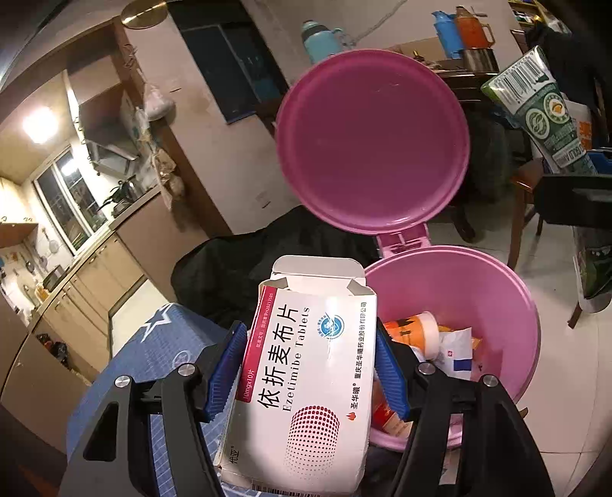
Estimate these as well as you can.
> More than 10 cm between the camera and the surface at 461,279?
Yes
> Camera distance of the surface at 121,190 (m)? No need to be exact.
The camera is 1.30 m from the surface at 121,190.
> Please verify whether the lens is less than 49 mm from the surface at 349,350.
No
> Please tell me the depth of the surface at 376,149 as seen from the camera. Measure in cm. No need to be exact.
The surface at 376,149 sits about 24 cm away.
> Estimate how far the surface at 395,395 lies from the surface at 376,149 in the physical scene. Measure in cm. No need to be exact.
It's about 25 cm.
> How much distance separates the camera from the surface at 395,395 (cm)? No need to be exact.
The depth is 7 cm.
